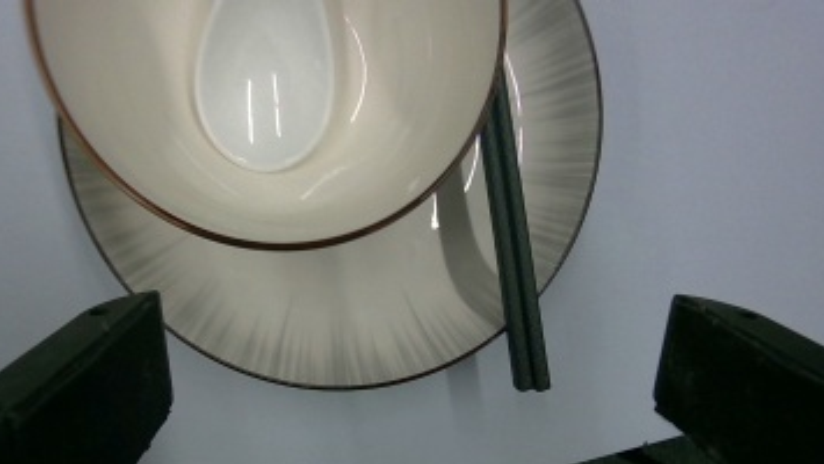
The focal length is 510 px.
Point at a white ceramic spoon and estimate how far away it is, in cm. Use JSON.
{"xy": [265, 75], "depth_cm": 15.9}
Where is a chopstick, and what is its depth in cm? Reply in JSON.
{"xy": [511, 230], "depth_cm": 17.7}
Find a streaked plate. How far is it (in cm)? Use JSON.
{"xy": [360, 314], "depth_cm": 19.9}
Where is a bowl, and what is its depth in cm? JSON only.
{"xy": [414, 56], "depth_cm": 16.0}
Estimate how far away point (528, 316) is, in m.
0.180
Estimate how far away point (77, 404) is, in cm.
6.5
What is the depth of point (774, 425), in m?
0.069
